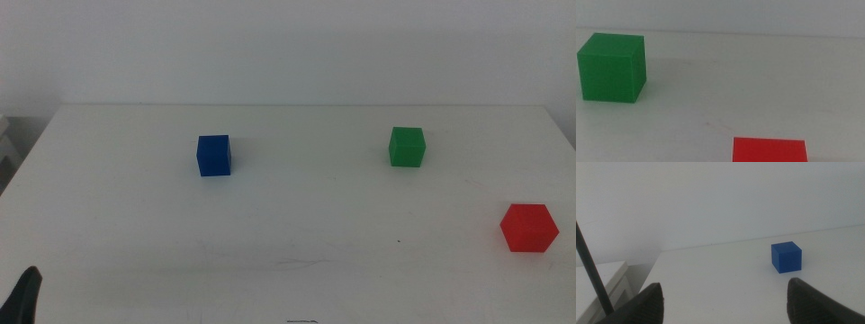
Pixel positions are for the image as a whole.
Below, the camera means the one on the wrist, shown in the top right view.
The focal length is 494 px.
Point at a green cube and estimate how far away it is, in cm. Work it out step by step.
Position in the image: (612, 68)
Edge pixels: (611, 34), (611, 102)
Apparent span = 102 - 34 = 68 px
Physical span ≈ 6.9 cm
Depth = focal length * physical span / apparent span = 494 * 6.9 / 68 = 50.1 cm
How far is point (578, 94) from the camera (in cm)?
48.7
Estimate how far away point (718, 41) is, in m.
0.62
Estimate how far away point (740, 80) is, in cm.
53.6
